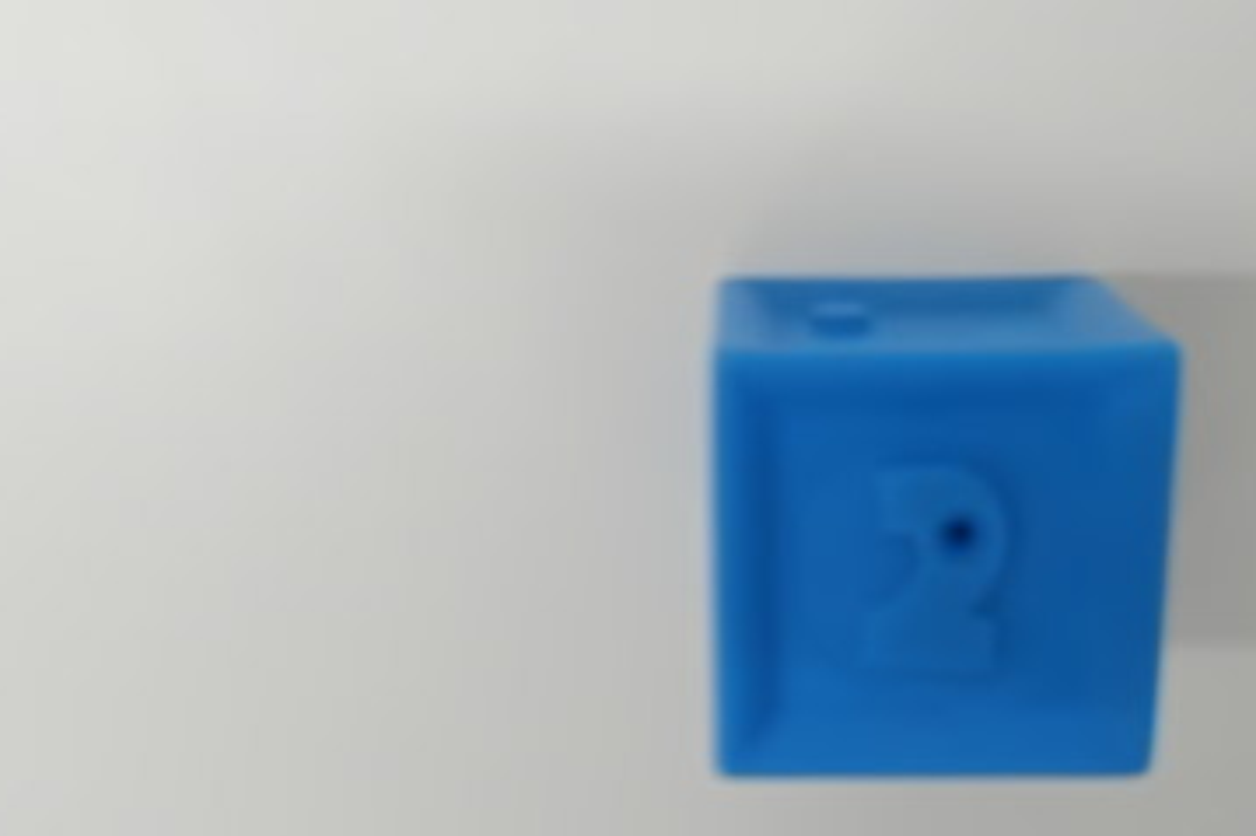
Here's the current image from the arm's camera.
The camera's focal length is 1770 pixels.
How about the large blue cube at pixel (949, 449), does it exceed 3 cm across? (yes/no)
Yes
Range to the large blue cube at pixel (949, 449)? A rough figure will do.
20 cm
